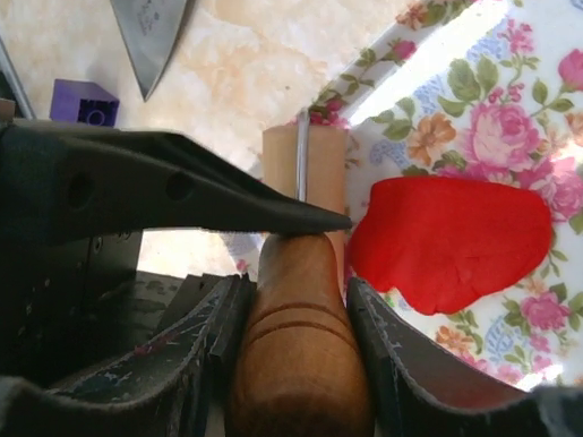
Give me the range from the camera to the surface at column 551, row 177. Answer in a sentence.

Measured from the camera, the surface at column 551, row 177 is 7.7 in away.

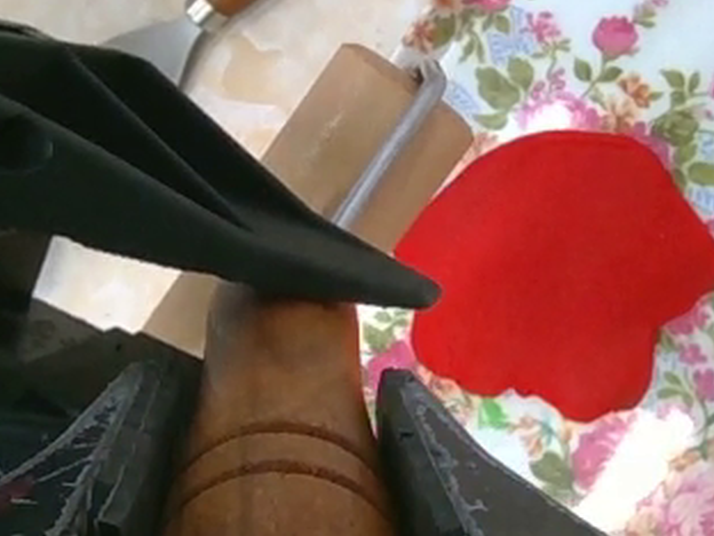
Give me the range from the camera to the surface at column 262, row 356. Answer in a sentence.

Measured from the camera, the surface at column 262, row 356 is 5.4 in away.

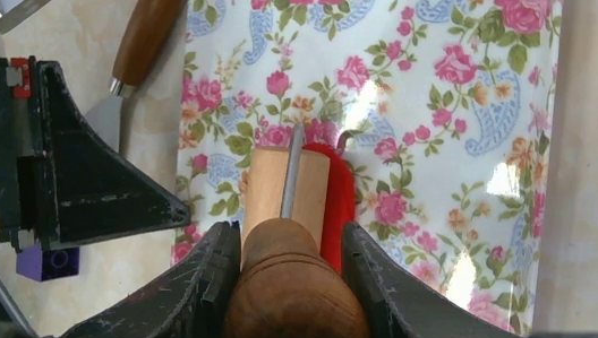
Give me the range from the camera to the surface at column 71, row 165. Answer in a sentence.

Measured from the camera, the surface at column 71, row 165 is 10.3 in away.

